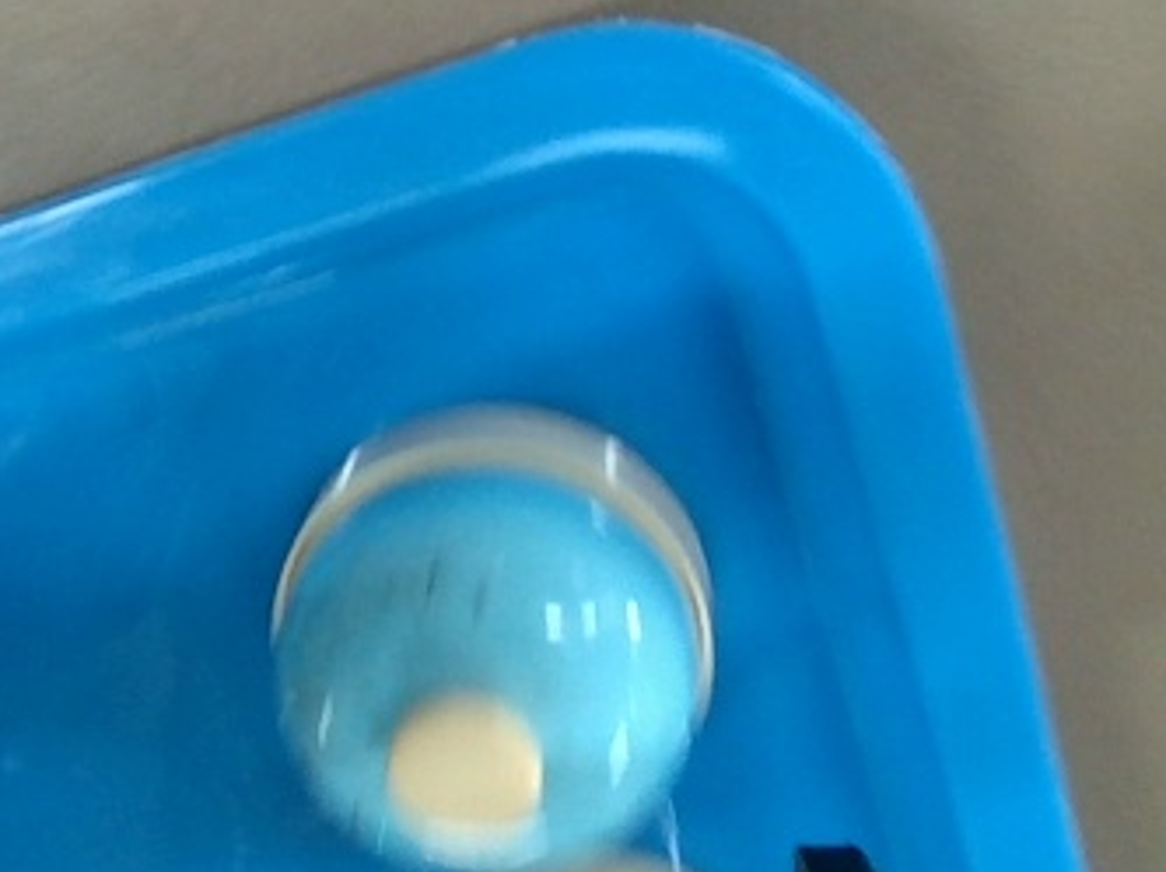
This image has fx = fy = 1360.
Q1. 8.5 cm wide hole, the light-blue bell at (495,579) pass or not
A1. yes

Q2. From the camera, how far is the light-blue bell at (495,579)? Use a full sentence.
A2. Along the camera's viewing axis, the light-blue bell at (495,579) is 17.5 cm out.

